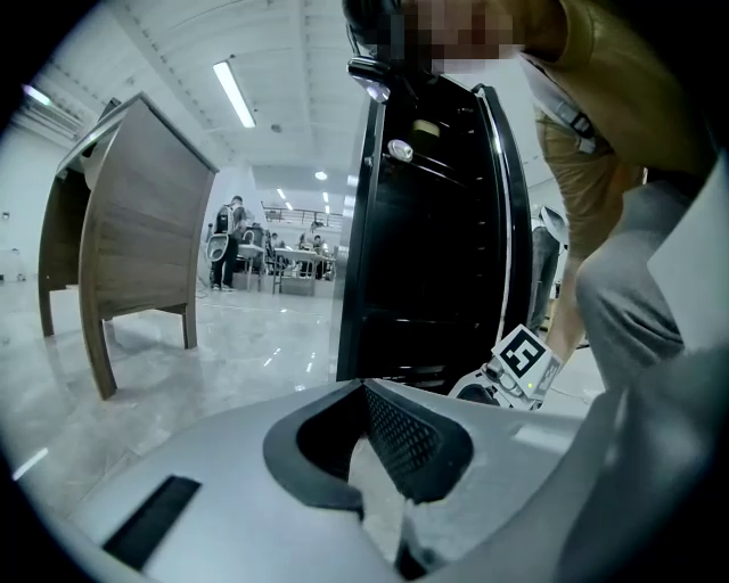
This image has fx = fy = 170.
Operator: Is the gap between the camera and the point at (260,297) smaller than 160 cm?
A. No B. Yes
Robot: A.
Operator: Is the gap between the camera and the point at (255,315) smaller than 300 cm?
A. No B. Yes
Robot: B.
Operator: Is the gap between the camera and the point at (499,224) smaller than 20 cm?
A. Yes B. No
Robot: B.
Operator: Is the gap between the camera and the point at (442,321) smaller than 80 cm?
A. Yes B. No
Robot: A.
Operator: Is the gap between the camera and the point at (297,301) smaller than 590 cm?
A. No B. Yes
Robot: B.
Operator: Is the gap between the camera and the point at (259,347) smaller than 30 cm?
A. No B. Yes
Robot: A.
